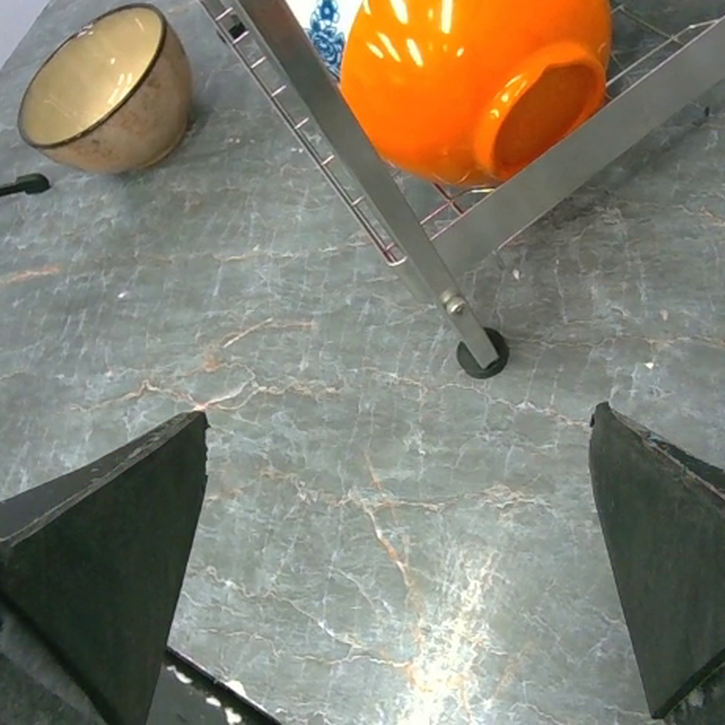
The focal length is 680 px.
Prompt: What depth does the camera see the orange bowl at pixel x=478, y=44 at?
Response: Somewhere near 23.0cm.

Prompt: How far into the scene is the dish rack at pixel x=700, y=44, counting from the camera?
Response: Somewhere near 25.8cm.

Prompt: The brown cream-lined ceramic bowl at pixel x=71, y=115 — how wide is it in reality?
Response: 11.5cm or so.

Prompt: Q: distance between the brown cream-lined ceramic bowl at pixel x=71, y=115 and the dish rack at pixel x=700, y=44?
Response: 43.5cm

